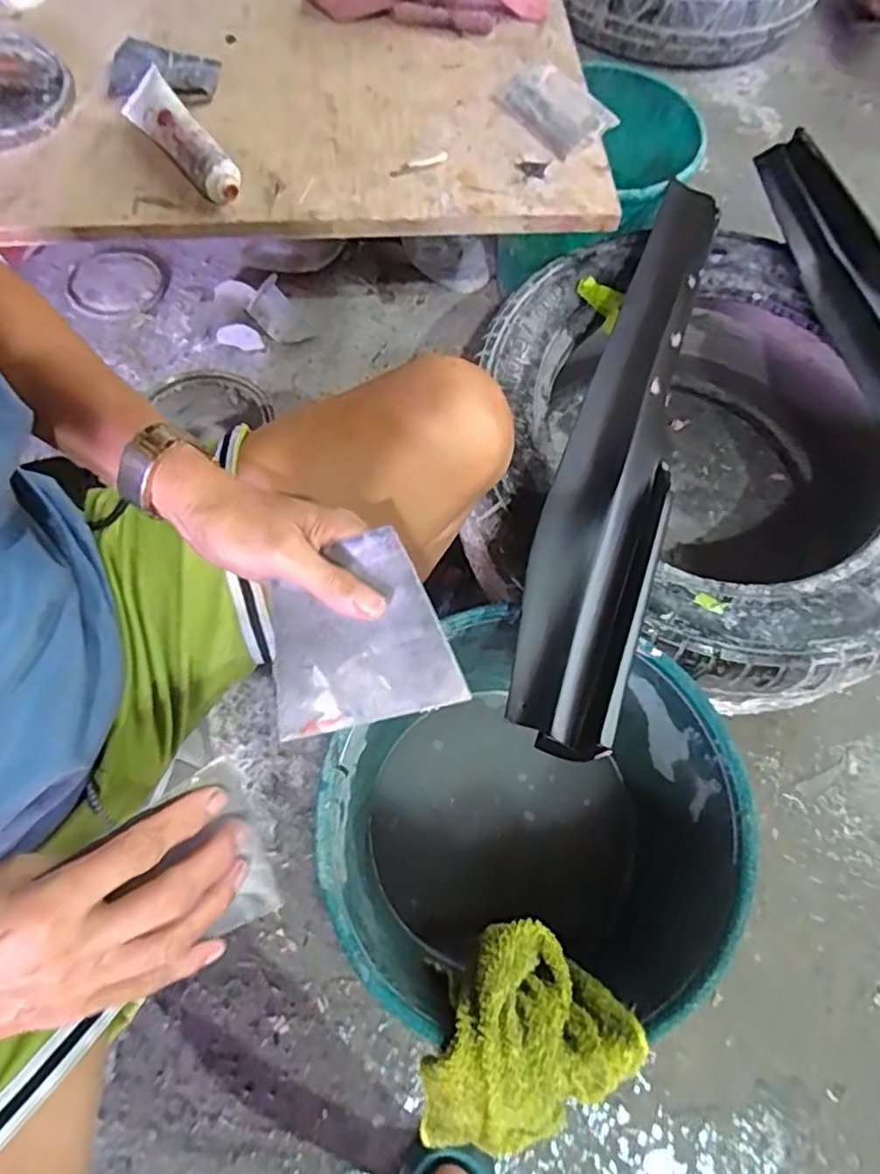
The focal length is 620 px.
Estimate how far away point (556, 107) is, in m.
0.628
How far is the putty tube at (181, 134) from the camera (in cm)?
58.1
